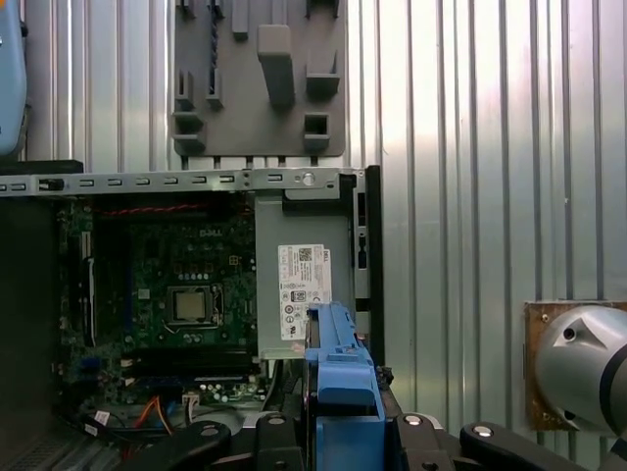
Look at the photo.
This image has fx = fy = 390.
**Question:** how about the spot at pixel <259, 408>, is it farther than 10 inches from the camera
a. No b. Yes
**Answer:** b

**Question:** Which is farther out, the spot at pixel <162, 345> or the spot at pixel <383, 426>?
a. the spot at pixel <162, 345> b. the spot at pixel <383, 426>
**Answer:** a

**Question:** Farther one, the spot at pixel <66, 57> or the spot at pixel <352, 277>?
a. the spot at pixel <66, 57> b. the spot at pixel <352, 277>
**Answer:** a

